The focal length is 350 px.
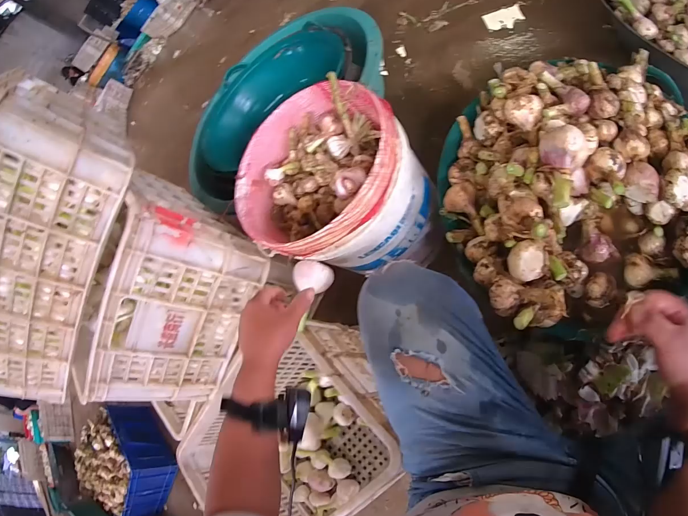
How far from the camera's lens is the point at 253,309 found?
43.0 cm

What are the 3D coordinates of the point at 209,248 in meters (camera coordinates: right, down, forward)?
(-0.217, -0.015, 0.537)

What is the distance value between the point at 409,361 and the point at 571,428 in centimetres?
40.1

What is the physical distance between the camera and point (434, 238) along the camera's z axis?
74.8 centimetres

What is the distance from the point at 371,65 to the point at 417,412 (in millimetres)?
771

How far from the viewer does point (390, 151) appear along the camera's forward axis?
0.48m

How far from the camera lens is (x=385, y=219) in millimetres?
533

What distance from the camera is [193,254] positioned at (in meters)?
0.51

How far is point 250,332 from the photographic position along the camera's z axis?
0.41m

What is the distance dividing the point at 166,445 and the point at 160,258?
1101 millimetres

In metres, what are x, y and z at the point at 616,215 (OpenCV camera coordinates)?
(0.475, -0.077, 0.477)

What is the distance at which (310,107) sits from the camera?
0.63m

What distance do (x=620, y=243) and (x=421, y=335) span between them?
1.306ft

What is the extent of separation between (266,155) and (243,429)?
492 mm

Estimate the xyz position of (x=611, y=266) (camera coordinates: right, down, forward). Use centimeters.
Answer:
(45.0, 1.4, 46.7)

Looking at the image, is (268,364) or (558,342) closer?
(268,364)

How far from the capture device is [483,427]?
36.9cm

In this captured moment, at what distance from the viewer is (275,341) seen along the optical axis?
15.67 inches

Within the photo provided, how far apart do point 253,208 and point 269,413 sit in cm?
37.2

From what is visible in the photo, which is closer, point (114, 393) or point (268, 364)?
point (268, 364)
